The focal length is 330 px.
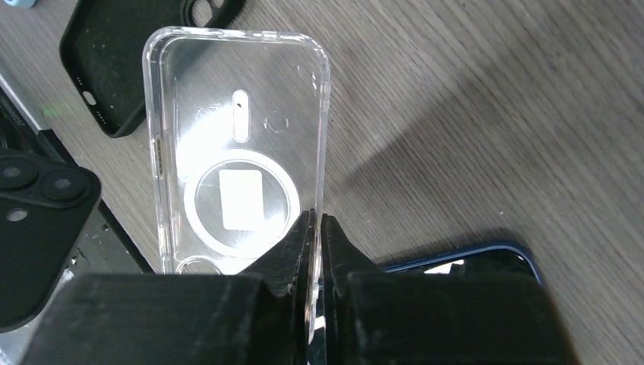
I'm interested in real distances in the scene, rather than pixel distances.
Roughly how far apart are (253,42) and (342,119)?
0.176ft

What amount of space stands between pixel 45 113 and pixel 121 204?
103mm

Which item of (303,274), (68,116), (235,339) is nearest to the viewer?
(235,339)

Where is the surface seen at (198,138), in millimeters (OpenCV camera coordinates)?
(-59, -21, 155)

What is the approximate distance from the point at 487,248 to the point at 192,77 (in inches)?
6.04

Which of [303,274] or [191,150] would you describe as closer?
[303,274]

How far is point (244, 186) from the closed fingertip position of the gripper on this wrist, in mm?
40

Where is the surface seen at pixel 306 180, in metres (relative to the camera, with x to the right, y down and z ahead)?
(-0.008, -0.001, 0.156)

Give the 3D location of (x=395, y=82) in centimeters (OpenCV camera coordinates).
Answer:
(3.2, -4.5, 14.6)

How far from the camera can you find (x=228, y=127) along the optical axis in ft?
0.50

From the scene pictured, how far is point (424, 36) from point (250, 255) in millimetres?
131

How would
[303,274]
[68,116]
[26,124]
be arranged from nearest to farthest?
1. [303,274]
2. [68,116]
3. [26,124]

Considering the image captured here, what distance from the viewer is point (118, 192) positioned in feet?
0.87

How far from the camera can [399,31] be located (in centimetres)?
13.9

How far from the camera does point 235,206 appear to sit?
16.2cm

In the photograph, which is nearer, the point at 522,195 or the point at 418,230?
the point at 522,195

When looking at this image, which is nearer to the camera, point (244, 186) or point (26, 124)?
point (244, 186)

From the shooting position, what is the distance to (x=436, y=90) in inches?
5.51

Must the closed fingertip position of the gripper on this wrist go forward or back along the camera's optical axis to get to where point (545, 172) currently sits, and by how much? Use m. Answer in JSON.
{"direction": "back", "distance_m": 0.018}

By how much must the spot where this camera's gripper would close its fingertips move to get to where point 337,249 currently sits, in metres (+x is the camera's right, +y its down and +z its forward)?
(0.007, 0.003, -0.049)

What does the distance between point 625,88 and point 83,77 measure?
0.31m

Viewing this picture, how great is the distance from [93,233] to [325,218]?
0.876 ft

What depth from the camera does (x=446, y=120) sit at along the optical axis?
14.2 cm

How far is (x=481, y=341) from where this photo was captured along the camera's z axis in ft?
0.10

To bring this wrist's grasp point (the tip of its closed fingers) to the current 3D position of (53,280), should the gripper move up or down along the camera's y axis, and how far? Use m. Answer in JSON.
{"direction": "down", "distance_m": 0.019}

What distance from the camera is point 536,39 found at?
120 mm

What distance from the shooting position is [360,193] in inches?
6.69
